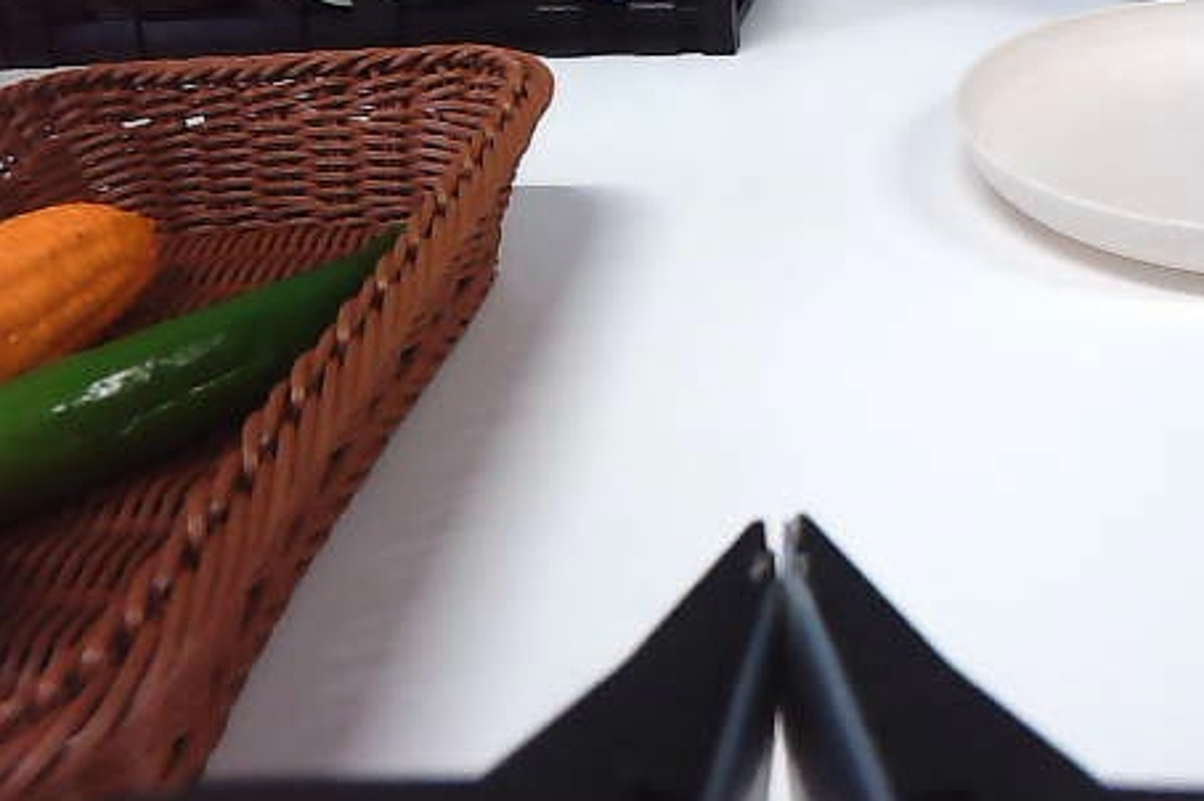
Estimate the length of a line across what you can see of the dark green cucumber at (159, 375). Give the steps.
Real size ≈ 3.0 cm
Edge pixels: (143, 333), (186, 444)
Size in the image = sqrt((186 - 143)^2 + (444 - 333)^2) = 119 px
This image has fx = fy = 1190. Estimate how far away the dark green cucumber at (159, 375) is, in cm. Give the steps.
Depth = focal length * real size / size in the image = 1190 * 3.0 / 119 = 30.0 cm
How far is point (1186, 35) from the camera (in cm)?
49.3
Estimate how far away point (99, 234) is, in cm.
34.6
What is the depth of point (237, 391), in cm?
30.9
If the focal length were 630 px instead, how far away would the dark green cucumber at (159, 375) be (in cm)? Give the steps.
Depth = focal length * real size / size in the image = 630 * 3.0 / 119 = 15.9 cm
